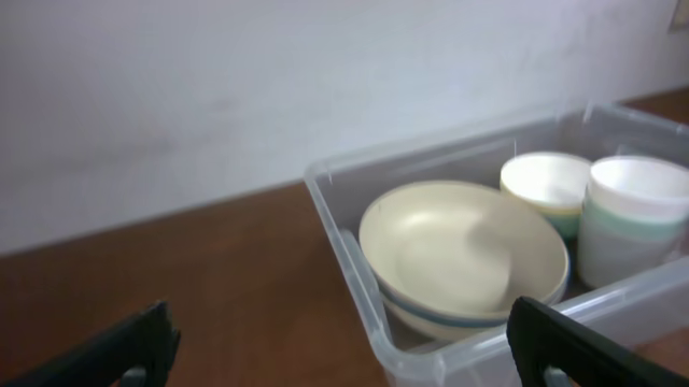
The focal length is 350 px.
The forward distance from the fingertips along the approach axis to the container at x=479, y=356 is 6.7cm.
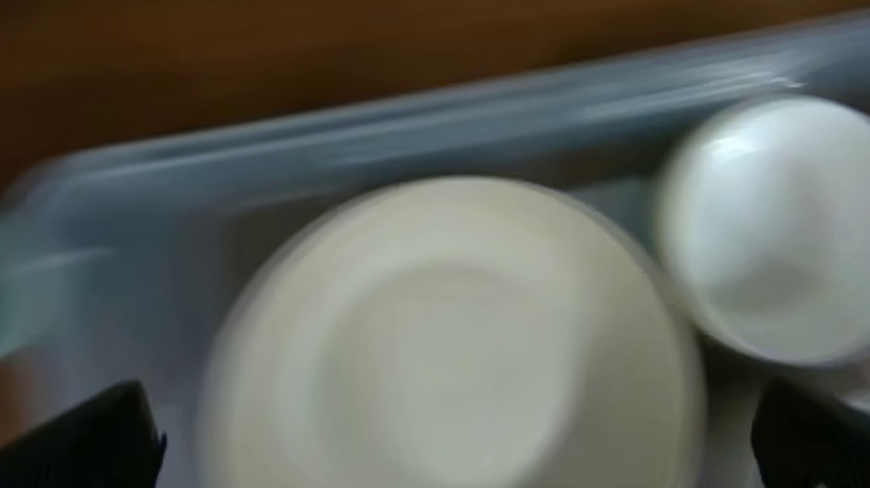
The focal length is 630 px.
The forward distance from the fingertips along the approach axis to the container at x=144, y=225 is 16.8cm.
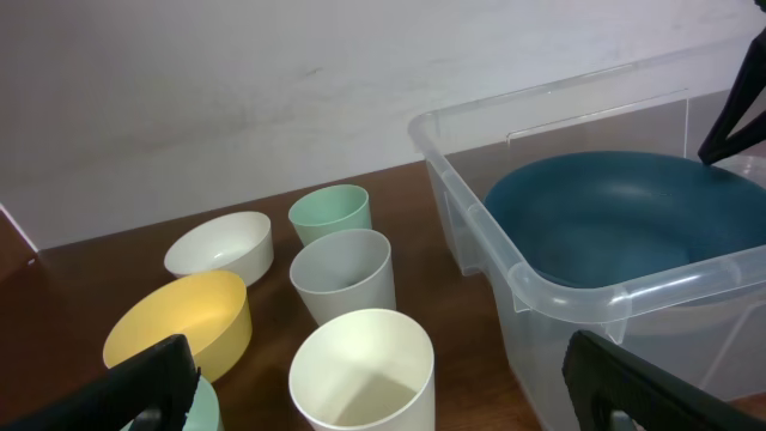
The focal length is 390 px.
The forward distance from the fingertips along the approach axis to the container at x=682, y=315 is 5.5cm.
